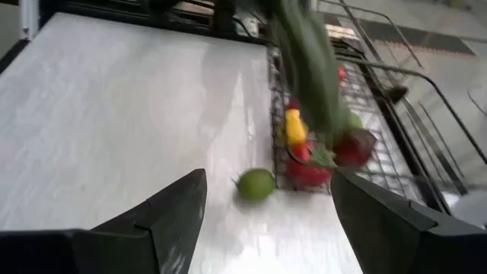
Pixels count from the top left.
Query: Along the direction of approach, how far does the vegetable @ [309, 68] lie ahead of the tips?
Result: Roughly 8.0 centimetres.
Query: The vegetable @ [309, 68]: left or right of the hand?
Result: Right.
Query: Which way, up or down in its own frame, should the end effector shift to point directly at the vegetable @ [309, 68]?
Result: Up.
